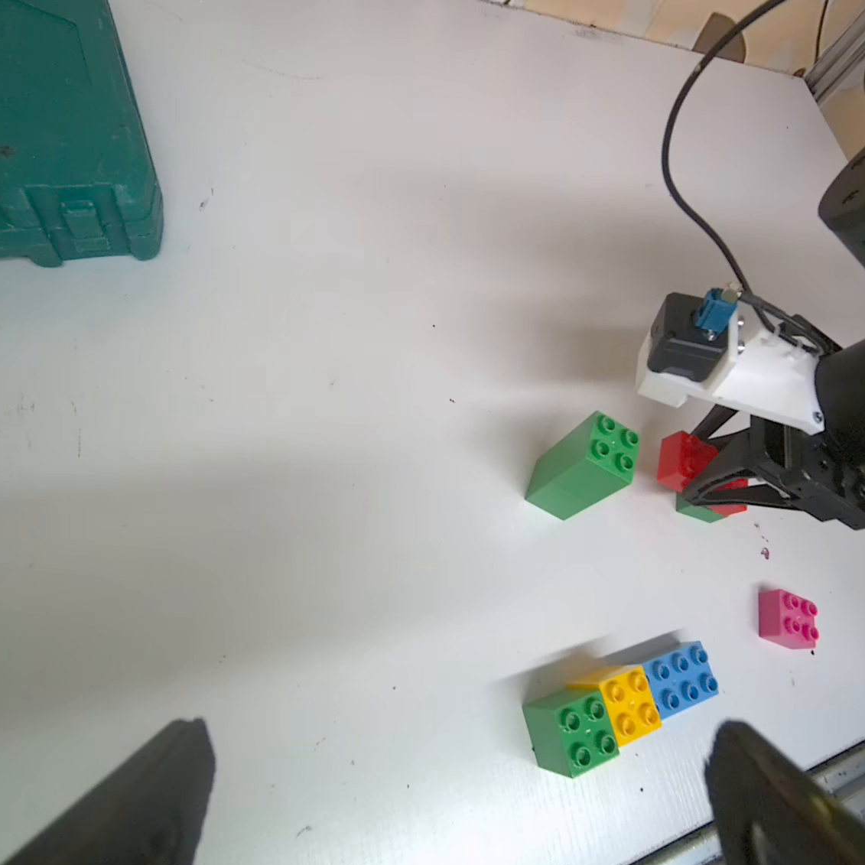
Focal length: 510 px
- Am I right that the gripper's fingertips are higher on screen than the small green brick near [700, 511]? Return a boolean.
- False
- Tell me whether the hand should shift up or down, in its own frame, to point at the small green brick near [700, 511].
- Down
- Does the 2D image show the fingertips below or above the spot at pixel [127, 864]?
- Above
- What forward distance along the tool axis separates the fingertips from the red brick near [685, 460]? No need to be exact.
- 26cm
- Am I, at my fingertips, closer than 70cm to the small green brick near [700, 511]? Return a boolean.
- True
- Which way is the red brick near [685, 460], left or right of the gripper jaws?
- Right
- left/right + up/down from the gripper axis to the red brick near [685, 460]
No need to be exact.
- 16cm right / 8cm down
